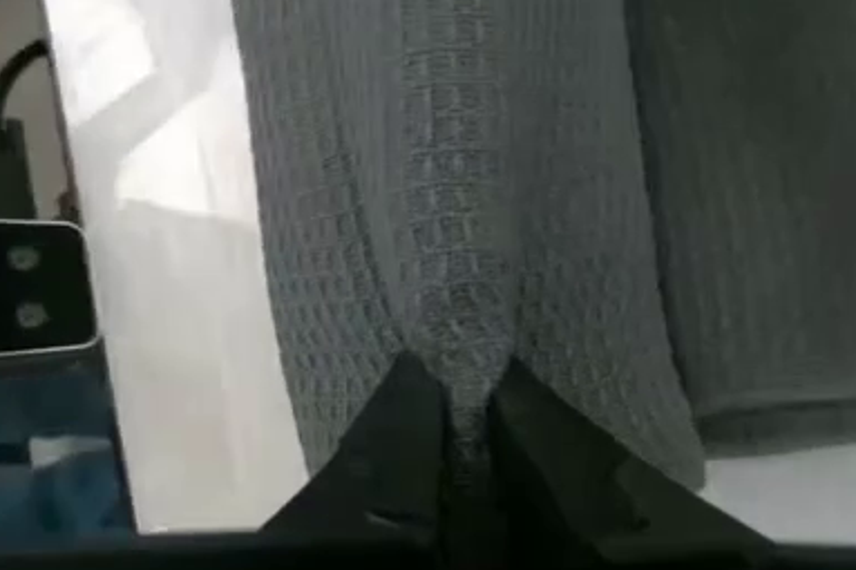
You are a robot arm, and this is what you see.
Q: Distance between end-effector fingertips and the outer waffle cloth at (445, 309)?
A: 0.016 m
